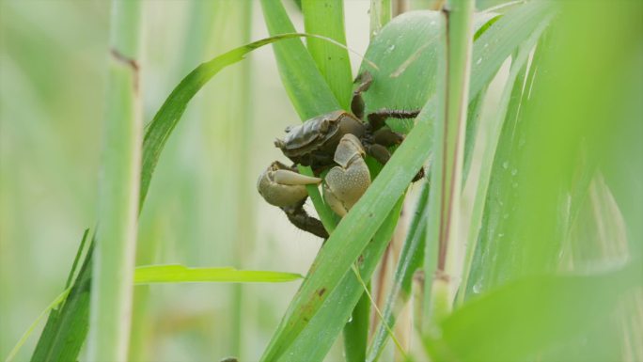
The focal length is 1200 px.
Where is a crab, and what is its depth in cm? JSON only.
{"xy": [334, 154], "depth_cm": 45.7}
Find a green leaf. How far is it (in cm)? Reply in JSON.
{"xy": [183, 100], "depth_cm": 36.4}
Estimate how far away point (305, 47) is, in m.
0.440
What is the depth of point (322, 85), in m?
0.440
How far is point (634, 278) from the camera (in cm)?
22.8
